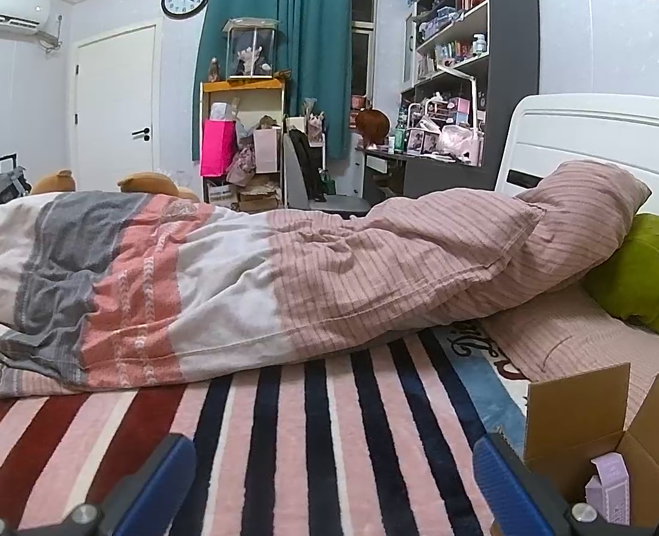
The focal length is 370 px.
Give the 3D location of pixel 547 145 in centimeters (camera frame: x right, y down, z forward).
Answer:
(73.5, -45.3, 106.6)

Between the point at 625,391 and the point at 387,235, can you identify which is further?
the point at 387,235

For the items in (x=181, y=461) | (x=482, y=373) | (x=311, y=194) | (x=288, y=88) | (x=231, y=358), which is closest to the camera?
(x=181, y=461)

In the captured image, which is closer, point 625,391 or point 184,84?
point 625,391

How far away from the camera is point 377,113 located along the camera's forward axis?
7.272ft

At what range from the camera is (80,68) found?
233.4cm

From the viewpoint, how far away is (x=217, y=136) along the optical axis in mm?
2341

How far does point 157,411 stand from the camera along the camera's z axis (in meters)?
0.41

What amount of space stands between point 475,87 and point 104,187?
9.423 feet

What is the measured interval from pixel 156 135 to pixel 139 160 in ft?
0.84

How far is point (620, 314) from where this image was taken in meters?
0.53

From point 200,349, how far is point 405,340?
0.34 meters

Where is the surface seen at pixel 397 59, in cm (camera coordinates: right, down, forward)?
(51.7, -168.4, 257.8)

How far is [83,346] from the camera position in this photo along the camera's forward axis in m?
0.44

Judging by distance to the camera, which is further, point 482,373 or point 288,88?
point 288,88

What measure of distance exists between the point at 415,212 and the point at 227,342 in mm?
365

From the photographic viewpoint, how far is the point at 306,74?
2500 millimetres

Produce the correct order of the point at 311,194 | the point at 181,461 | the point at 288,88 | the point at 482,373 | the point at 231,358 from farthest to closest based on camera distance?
1. the point at 288,88
2. the point at 311,194
3. the point at 482,373
4. the point at 231,358
5. the point at 181,461

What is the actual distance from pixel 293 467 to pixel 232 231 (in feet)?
1.33

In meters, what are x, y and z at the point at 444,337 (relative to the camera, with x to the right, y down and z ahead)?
(0.204, 0.119, 0.626)

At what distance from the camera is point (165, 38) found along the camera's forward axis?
7.809 ft

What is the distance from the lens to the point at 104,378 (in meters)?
0.44

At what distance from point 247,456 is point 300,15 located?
9.594ft
